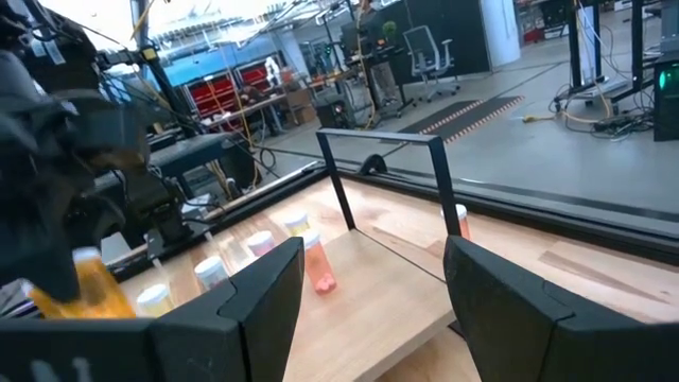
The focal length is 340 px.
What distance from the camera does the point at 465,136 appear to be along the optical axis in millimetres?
2879

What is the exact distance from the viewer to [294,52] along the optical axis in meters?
4.42

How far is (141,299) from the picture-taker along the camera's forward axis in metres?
0.34

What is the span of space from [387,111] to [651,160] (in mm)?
2722

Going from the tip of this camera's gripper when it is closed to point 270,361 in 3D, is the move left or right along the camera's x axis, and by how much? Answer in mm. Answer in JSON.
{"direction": "left", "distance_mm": 25}

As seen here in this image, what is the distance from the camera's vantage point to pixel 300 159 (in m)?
3.15

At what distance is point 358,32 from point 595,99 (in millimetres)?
2403

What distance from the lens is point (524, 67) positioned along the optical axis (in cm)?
384.1

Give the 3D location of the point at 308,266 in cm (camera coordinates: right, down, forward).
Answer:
(-3.1, 7.7, 34.8)

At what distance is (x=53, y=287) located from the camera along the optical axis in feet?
0.72

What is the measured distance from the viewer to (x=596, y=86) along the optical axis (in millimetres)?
2465

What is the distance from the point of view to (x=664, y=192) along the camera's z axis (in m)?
1.46

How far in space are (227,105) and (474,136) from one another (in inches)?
106.98

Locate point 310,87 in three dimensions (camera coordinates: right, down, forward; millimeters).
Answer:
(-330, -1266, 4038)

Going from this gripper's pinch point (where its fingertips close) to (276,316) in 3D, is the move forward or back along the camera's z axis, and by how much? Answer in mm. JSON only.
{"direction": "back", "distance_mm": 34}

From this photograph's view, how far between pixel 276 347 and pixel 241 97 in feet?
13.81

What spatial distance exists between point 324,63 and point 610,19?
2.99 metres

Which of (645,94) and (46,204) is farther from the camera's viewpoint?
(645,94)

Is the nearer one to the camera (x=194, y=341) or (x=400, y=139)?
(x=194, y=341)

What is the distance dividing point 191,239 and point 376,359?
0.54 m

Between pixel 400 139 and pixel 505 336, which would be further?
pixel 400 139

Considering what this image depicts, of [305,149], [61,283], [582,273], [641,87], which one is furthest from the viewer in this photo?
[305,149]

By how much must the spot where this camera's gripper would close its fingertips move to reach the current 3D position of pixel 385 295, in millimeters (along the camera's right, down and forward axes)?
(35, 80, 212)

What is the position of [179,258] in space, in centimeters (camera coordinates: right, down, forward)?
(-31.2, 13.0, 66.0)

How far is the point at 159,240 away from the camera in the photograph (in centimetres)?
70.2

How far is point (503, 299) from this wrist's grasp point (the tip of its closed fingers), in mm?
46

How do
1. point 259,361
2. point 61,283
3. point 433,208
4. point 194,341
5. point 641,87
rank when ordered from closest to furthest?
point 194,341 → point 259,361 → point 61,283 → point 433,208 → point 641,87
